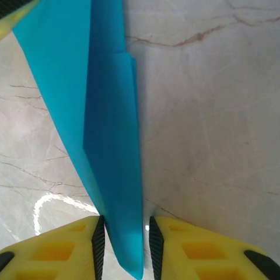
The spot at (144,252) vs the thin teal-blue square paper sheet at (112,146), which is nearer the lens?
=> the thin teal-blue square paper sheet at (112,146)
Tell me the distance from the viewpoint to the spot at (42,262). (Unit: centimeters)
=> 5.6 cm
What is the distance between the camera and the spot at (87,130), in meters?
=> 0.080 m
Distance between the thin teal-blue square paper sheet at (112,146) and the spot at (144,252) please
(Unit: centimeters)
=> 5.3 cm
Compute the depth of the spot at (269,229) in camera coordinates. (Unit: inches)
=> 3.0 in
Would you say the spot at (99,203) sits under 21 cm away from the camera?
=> yes
